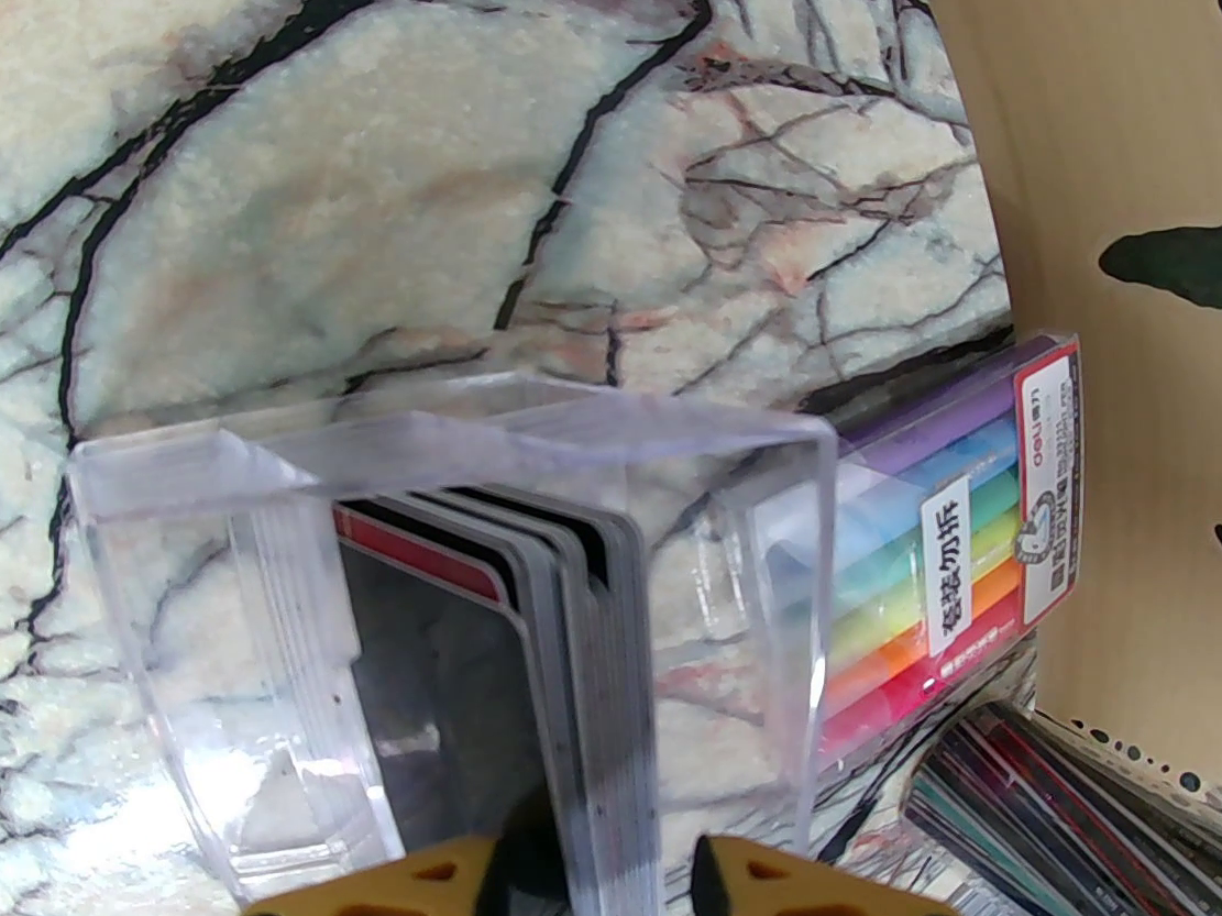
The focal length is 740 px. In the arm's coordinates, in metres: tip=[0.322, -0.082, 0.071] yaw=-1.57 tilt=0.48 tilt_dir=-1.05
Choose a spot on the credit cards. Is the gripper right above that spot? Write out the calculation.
Credit cards: pixel (607, 646)
Where the gripper would land: (613, 792)
Offset right in the picture ≈ 0.000 m
Offset up in the picture ≈ 0.023 m
Picture right, in the arm's axes = (cos(yaw), sin(yaw)) = (cos(-1.57), sin(-1.57)) = (0.001, -1.000)
Picture up, in the arm's axes = (-sin(yaw), cos(yaw)) = (1.000, 0.001)
Move = offset right × picture right + offset up × picture up = 0.000 × (0.001, -1.000) + 0.023 × (1.000, 0.001) = (0.023, 0.000) m
Goal = tip + move = (0.322, -0.082) + (0.023, 0.000) = (0.345, -0.082) m
Distance to move = √(0.023² + 0.000²) = 0.023 m
Lined up (within 0.02 m)? 0.023 ≥ 0.02, so no
